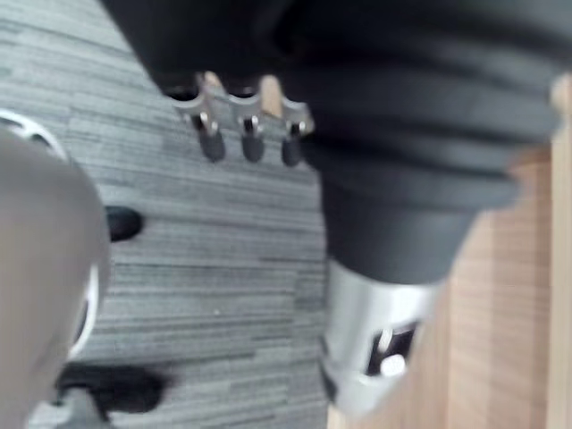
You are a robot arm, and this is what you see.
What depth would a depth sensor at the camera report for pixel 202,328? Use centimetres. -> ~54.2 centimetres
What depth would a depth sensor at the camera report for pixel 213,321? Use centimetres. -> ~55.1 centimetres
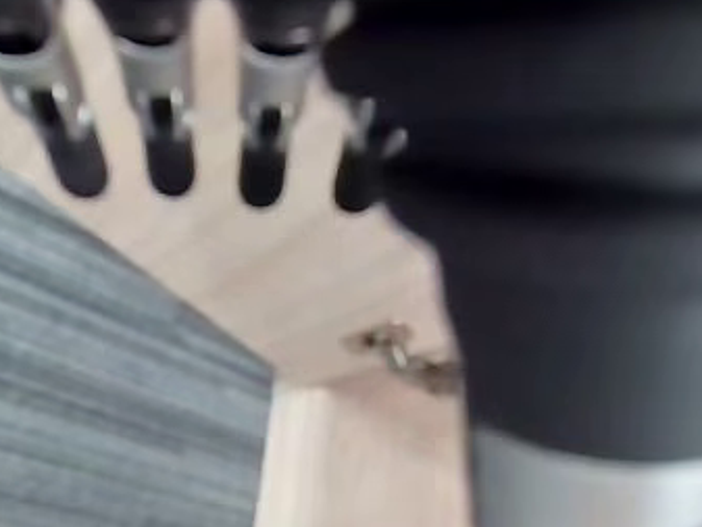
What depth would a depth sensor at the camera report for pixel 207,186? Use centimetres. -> ~37.2 centimetres
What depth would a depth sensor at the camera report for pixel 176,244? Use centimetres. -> ~42.2 centimetres
